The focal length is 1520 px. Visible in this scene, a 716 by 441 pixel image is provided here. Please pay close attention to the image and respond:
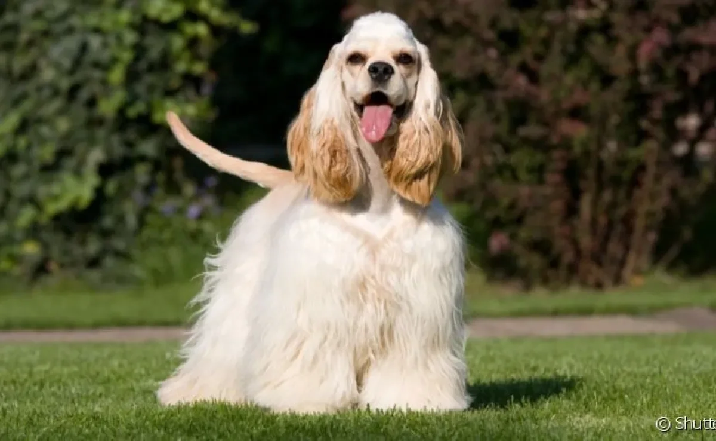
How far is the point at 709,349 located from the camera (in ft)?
33.3

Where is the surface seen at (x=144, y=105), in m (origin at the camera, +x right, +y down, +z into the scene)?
(-2.07, -1.11, 14.68)

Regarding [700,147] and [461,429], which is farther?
[700,147]

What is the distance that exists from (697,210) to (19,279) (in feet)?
22.3

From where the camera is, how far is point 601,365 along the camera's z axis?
8836 millimetres

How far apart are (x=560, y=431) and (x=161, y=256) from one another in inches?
382

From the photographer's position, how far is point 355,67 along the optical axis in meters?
6.33

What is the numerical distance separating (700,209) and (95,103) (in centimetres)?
604

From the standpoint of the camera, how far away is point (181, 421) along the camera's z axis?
608 centimetres

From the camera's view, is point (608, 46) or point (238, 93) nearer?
point (608, 46)

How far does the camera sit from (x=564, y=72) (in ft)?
45.9

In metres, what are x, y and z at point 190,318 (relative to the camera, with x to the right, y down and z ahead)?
(-0.87, 0.51, 7.86)

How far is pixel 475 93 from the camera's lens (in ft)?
47.2

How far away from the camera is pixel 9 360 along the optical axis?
31.1 ft

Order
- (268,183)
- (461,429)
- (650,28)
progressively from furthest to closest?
(650,28)
(268,183)
(461,429)

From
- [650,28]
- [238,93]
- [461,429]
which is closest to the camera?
[461,429]

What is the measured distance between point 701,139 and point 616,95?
1.20 meters

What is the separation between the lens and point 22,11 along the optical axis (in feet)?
48.5

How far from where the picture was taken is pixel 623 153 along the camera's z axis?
1419 centimetres

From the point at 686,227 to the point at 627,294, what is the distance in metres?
1.33

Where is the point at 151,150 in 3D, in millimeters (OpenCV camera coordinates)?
(-2012, -684, 14805)

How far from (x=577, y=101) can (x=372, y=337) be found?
808 centimetres
